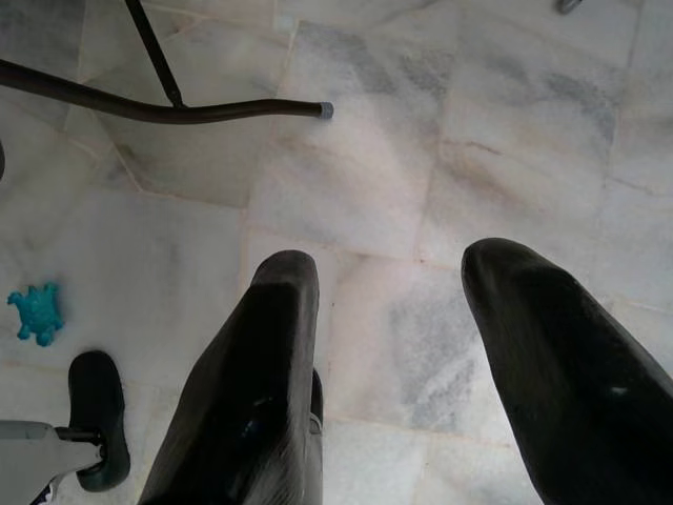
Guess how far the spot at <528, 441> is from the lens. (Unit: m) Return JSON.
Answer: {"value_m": 0.073}
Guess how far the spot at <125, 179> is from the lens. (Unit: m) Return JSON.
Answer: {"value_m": 0.665}
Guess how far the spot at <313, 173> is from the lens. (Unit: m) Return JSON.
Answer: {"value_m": 0.680}
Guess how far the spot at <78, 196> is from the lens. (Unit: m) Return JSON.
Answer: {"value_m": 0.660}
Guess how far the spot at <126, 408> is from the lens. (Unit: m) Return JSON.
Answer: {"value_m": 0.632}
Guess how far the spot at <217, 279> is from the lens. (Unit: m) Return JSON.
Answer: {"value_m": 0.655}
